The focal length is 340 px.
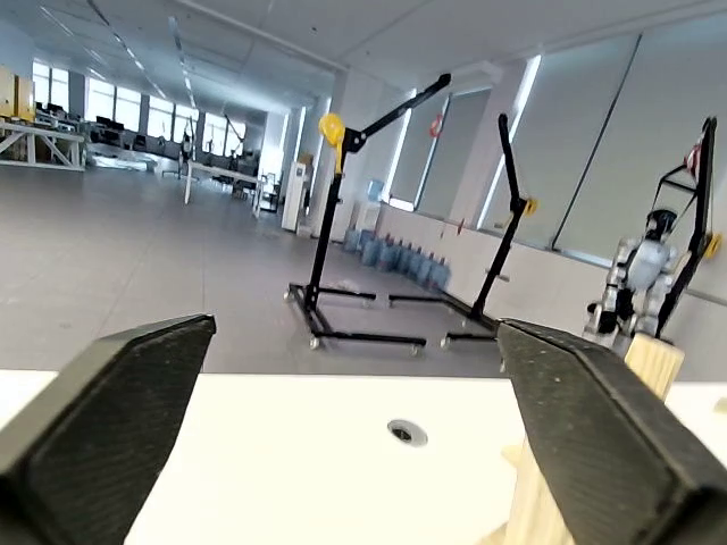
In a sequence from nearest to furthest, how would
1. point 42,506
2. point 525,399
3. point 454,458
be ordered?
1. point 42,506
2. point 525,399
3. point 454,458

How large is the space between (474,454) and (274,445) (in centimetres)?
26.4

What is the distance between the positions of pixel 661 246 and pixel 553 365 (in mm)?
2348

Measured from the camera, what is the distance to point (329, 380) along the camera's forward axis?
0.542 metres

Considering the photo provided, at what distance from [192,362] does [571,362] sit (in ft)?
0.287

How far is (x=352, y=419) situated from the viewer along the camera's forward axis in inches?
18.43

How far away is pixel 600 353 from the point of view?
0.070m

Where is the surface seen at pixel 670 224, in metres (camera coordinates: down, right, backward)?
(-0.383, 1.609, -1.806)

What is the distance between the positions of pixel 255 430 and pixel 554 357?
1.309 ft

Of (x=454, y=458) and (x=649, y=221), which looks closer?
(x=454, y=458)

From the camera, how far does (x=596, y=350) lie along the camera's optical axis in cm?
7.0

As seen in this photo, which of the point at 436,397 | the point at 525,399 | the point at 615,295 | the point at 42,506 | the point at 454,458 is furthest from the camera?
the point at 615,295

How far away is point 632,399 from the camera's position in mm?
61

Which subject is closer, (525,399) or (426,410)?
(525,399)

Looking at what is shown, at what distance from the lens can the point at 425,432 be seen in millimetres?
484

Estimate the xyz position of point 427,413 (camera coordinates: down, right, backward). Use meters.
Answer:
(0.177, 0.098, -0.524)

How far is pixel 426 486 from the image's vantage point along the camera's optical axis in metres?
0.393

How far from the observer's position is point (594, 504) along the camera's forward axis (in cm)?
6.5

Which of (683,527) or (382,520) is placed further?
(382,520)

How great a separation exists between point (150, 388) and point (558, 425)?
0.280ft

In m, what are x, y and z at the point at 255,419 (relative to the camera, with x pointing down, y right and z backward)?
(0.149, -0.132, -0.422)

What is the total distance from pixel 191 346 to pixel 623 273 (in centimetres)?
228.0

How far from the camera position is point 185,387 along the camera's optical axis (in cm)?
8.6
